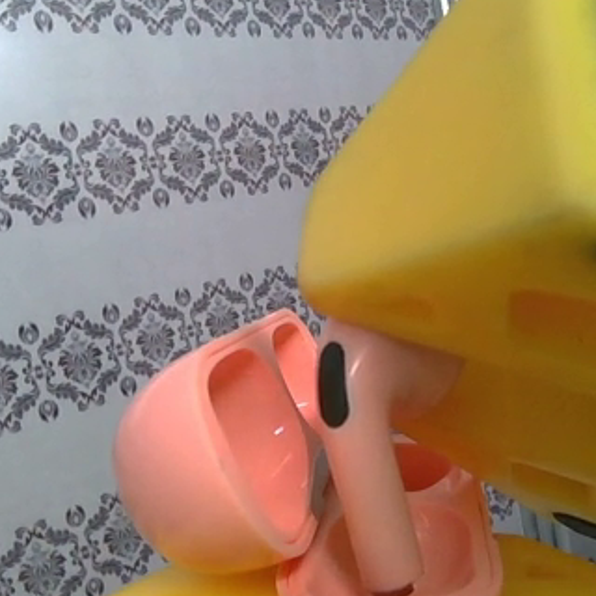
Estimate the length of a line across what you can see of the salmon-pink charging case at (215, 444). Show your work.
Actual span ≈ 2.2 cm
Opposite edges: (215, 341), (215, 572)
Span in pixels = 572 - 341 = 231 px
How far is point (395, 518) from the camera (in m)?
0.068
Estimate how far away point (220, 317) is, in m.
0.606
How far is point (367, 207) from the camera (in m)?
0.064
